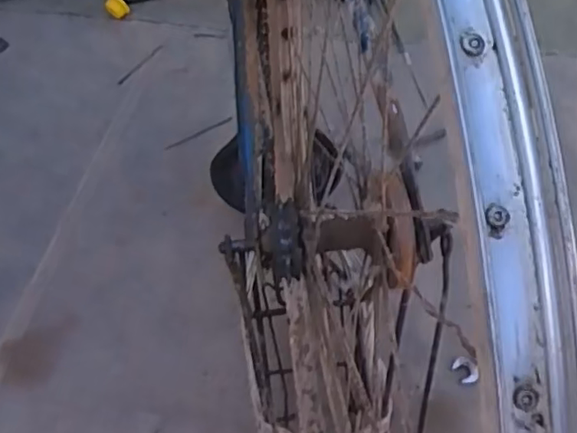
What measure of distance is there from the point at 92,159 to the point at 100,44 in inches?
10.93

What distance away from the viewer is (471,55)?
17.5 cm

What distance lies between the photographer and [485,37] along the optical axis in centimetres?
17.6

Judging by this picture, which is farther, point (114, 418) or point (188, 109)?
point (188, 109)

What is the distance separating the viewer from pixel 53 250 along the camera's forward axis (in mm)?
913

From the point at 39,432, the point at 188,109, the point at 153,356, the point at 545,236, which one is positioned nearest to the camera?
the point at 545,236

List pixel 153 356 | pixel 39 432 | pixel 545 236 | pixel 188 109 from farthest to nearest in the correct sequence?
1. pixel 188 109
2. pixel 153 356
3. pixel 39 432
4. pixel 545 236

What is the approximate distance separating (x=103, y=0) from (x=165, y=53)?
0.15m

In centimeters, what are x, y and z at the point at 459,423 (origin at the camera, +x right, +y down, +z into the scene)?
(21.0, 25.5, 77.3)

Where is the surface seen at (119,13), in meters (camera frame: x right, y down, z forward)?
(-0.329, -0.395, 1.156)

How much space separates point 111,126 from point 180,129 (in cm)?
11.7

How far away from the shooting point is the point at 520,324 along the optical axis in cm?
17.1

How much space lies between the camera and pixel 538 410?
172 mm

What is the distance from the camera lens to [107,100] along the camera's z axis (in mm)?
1053

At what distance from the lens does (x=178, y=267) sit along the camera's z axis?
922 mm

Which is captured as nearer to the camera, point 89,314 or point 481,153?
point 481,153

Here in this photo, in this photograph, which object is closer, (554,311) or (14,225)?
(554,311)

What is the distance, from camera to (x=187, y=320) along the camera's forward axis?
0.89 meters

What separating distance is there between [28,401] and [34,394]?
0.01 meters

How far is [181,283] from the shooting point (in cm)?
91.4

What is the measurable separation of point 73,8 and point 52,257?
0.55 meters

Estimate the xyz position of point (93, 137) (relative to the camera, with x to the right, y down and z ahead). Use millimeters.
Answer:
(-328, -133, 1005)

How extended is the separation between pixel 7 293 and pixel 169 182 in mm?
289
